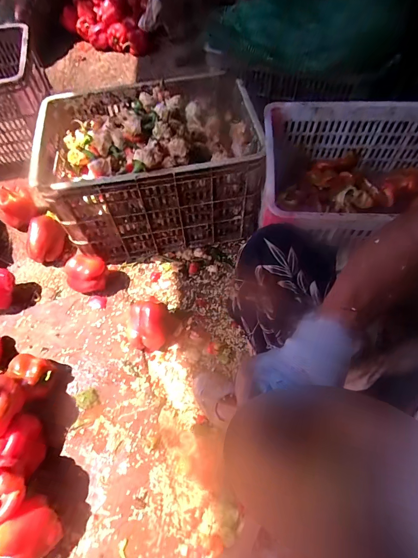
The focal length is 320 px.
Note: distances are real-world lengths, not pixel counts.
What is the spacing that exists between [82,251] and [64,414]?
16.09 inches

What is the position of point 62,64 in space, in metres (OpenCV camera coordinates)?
(-0.691, -1.012, 1.489)

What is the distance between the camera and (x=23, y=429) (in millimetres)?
624

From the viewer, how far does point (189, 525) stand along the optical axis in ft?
1.95

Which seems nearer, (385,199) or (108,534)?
(108,534)

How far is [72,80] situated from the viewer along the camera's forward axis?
1.44 m

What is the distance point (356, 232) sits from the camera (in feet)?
1.94

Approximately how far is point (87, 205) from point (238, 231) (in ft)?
1.34

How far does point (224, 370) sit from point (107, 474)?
0.32 m

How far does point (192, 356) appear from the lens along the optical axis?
767 millimetres

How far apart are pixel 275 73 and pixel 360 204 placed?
483 mm

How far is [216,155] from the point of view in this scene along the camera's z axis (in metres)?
0.74

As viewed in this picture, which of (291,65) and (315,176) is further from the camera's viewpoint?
(291,65)

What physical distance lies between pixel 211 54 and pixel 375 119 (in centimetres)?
54.5

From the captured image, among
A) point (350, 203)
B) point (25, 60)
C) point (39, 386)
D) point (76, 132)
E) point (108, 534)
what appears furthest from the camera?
point (25, 60)

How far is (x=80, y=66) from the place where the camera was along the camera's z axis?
4.878 feet

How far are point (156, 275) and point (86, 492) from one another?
511mm

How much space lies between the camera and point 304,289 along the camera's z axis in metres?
0.42

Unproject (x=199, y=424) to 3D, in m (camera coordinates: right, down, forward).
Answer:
(-0.020, 0.311, 0.672)

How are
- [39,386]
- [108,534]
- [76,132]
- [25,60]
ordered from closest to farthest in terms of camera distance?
1. [108,534]
2. [39,386]
3. [76,132]
4. [25,60]

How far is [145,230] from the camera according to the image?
0.83 metres

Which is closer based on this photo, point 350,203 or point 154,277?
point 350,203

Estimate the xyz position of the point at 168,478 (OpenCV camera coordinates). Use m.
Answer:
(-0.082, 0.402, 0.637)
